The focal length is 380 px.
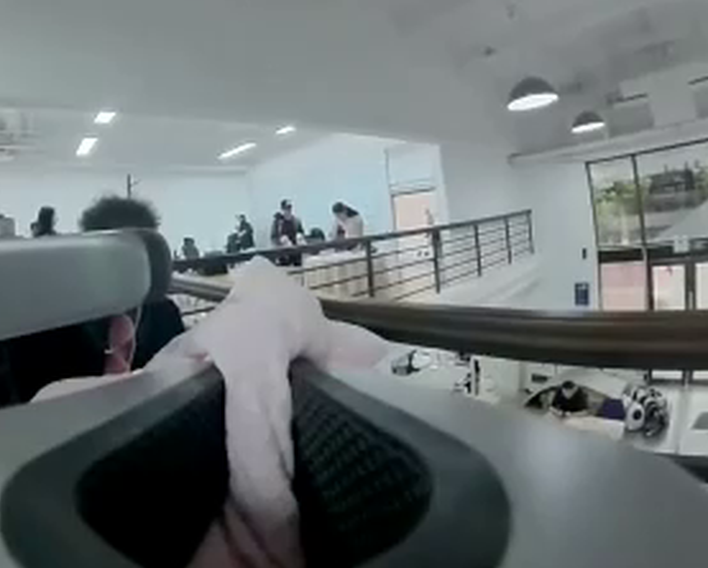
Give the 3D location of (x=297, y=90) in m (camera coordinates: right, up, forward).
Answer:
(-0.467, 1.727, 3.128)

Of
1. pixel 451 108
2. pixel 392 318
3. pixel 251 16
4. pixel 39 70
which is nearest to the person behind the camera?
pixel 392 318

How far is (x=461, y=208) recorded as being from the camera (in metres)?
5.43

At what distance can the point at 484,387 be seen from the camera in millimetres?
6396

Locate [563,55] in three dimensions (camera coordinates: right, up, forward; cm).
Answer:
(317.6, 302.2, 469.0)

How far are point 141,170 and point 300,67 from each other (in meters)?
3.62

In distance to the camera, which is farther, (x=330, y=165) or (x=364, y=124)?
(x=330, y=165)

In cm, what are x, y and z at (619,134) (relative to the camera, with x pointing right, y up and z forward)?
(442.1, 211.2, 552.4)

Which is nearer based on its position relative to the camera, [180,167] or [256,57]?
[256,57]

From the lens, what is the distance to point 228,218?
628.6 cm

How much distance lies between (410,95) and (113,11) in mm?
3340

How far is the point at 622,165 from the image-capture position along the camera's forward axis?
19.205 ft

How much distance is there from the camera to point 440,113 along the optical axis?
15.263 feet

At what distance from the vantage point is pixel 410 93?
4.17 m

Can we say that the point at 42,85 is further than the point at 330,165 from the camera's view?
No

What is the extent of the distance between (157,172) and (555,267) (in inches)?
267.35

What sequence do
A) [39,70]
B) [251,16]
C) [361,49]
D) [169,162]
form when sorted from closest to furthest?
[39,70], [251,16], [361,49], [169,162]

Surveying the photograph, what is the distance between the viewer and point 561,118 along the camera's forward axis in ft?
18.78

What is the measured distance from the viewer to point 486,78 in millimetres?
5256

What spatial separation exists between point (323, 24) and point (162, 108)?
73.53 inches

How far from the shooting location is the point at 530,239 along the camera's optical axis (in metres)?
6.40

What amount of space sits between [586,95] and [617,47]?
1.01m

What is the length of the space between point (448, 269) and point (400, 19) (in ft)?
10.64
